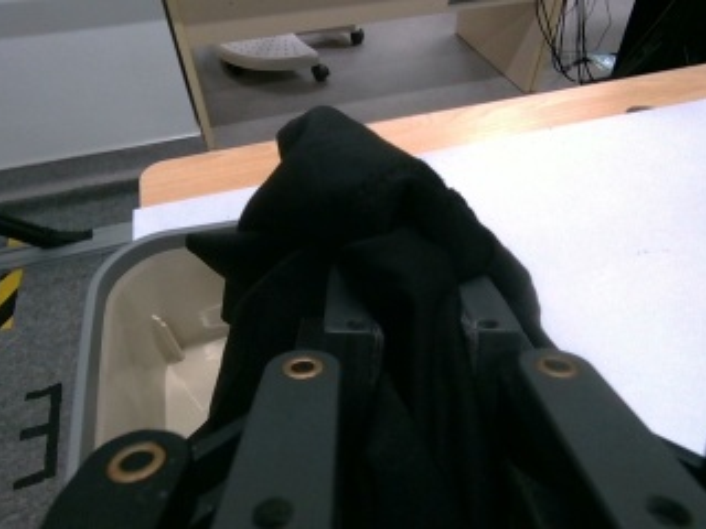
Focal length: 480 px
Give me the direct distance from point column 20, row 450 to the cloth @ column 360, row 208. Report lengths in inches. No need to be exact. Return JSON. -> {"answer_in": 43}
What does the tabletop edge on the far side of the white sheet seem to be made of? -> It seems to be made of wood or a wood-look laminate.
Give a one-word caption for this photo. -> Gripping
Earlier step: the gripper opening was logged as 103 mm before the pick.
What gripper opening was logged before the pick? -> The gripper opening was logged as 103 mm.
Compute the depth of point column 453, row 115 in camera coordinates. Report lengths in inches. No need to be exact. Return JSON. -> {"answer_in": 21}
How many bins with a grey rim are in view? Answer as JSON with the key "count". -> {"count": 1}
